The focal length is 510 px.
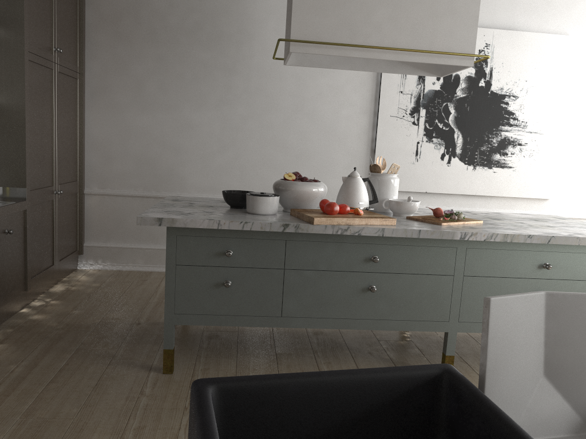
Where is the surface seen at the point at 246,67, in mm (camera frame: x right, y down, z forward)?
(-355, -1170, 3907)

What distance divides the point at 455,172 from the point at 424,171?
26 cm

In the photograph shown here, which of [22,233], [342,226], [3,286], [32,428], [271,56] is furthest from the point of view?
[271,56]

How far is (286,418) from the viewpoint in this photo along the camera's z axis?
995 millimetres

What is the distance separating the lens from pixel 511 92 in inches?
161

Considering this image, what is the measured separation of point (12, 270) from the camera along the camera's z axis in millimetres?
2786

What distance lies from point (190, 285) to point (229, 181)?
1.89 metres

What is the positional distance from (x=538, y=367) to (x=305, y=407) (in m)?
0.57

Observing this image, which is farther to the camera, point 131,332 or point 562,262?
point 131,332

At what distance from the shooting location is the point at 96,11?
3.75 metres

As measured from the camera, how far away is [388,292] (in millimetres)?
2309

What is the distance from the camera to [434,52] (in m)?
2.39

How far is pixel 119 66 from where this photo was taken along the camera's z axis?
382cm

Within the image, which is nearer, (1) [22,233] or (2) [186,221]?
(2) [186,221]

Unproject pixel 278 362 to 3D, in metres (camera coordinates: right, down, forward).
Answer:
(-0.07, 0.70, 2.47)

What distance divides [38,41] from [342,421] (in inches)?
117

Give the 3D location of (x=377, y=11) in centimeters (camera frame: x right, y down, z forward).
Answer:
(40, -98, 239)

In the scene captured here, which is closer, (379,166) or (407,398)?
(407,398)

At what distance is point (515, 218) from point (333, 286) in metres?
1.25

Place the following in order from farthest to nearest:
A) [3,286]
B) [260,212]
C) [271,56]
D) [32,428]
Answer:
[271,56] → [3,286] → [260,212] → [32,428]

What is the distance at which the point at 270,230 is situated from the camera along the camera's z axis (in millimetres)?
2126

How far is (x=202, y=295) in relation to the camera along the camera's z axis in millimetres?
2234

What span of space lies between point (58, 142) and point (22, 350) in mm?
1519
